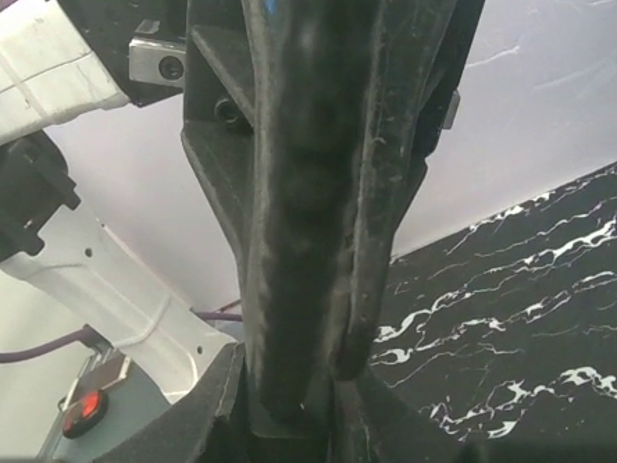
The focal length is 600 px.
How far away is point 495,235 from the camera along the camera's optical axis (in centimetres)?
65.8

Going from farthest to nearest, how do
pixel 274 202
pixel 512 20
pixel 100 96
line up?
pixel 512 20 > pixel 100 96 > pixel 274 202

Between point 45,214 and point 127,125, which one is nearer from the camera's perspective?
point 45,214

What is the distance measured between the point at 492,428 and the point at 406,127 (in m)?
0.446

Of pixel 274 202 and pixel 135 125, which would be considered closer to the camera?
pixel 274 202

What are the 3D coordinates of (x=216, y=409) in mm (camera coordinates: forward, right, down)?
(95, -15, 29)

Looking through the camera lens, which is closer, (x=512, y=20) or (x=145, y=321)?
(x=145, y=321)

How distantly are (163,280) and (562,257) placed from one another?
1.862ft

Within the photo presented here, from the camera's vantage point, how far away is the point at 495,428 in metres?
0.481

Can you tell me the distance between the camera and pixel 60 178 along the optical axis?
0.425m

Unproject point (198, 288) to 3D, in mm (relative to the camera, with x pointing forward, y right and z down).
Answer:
(906, -167, 87)

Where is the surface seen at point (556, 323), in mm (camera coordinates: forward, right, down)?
(523, 216, 81)

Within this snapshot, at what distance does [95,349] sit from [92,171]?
1.373 ft

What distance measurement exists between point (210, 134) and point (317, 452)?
76 millimetres

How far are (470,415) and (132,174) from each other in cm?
52.1

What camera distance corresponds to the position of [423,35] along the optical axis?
0.093m

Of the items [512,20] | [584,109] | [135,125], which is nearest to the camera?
[512,20]

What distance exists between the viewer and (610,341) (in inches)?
18.82

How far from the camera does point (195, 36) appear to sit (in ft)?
0.440

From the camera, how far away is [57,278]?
425 mm

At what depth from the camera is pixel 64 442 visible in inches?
36.04

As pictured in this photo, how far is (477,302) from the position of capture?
0.601 metres

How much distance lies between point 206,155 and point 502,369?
0.451 m
